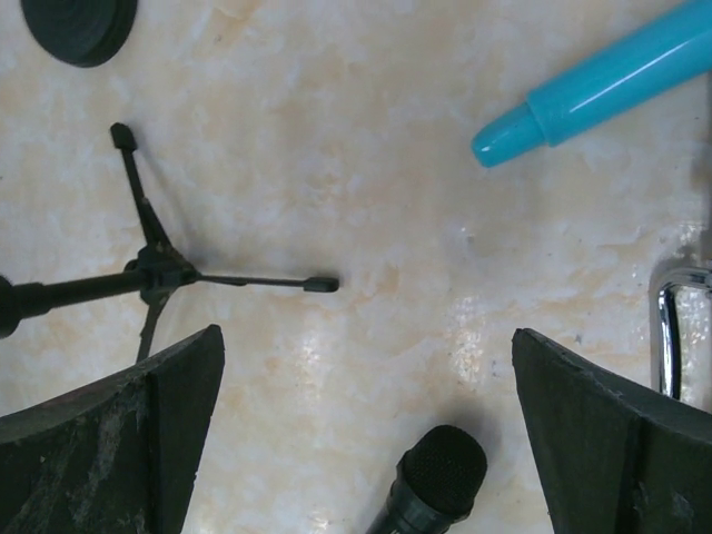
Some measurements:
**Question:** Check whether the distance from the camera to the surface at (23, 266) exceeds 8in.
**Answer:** yes

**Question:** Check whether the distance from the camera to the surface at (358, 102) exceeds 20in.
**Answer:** no

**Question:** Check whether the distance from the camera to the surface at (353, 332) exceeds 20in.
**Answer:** no

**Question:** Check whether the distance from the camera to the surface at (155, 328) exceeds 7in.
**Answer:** yes

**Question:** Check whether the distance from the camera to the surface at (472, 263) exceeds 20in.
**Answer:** no

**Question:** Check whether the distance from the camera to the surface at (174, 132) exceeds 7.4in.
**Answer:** yes

